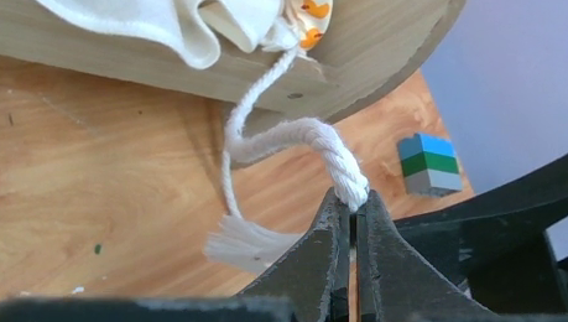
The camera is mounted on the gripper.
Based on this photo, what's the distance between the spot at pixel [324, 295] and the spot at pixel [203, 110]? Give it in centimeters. 34.7 centimeters
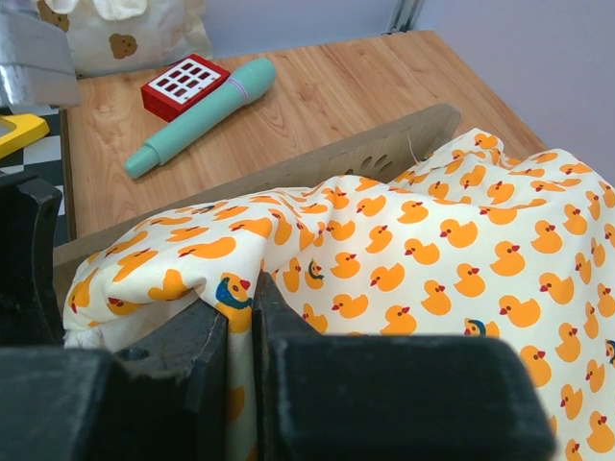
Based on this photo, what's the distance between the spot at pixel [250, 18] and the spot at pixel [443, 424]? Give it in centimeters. 67.4 centimeters
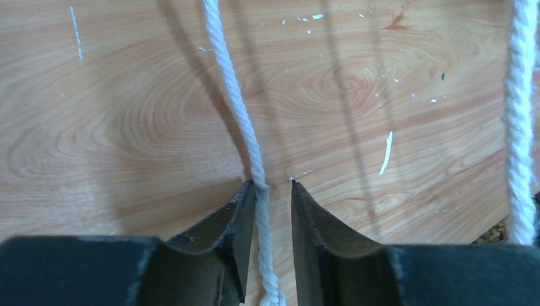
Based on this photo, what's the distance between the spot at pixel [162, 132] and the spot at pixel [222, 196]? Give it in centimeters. 4.4 centimeters
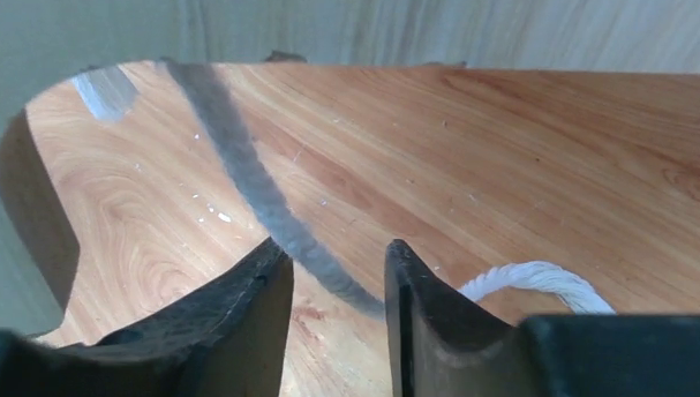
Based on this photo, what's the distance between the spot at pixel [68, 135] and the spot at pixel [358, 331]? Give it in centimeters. 25.3 centimeters
